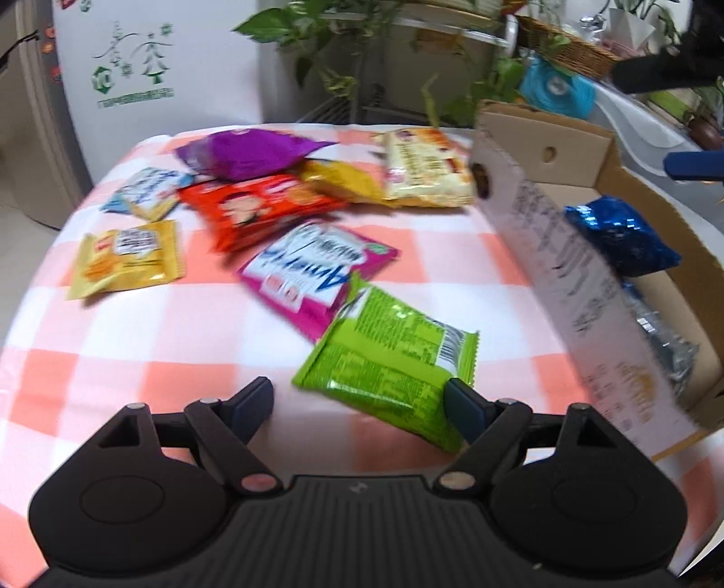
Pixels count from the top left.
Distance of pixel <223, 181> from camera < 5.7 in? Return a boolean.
False
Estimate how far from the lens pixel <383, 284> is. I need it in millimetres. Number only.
204
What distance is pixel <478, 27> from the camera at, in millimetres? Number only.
284
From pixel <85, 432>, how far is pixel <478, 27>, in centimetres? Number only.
52
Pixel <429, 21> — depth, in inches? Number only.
11
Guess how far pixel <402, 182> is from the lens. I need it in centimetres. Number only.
24
